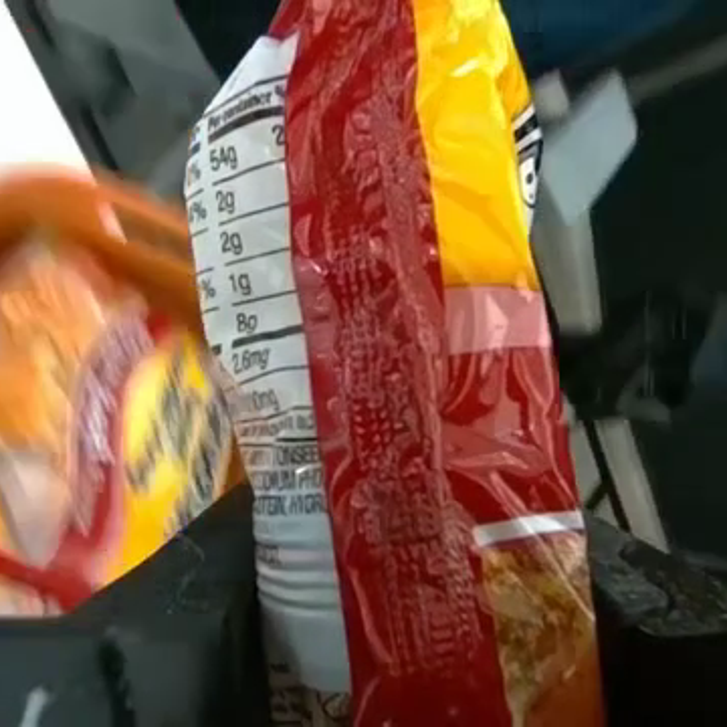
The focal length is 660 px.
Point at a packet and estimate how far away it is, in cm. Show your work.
Location: (360, 190)
Edges: (236, 385), (549, 351)
Span in pixels = sqrt((549 - 236)^2 + (385 - 351)^2) = 315 px
True span ≈ 3.1 cm
Depth = focal length * true span / span in pixels = 660 * 3.1 / 315 = 6.5 cm
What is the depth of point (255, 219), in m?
0.07
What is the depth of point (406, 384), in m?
0.06
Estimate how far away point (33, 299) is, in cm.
22.1
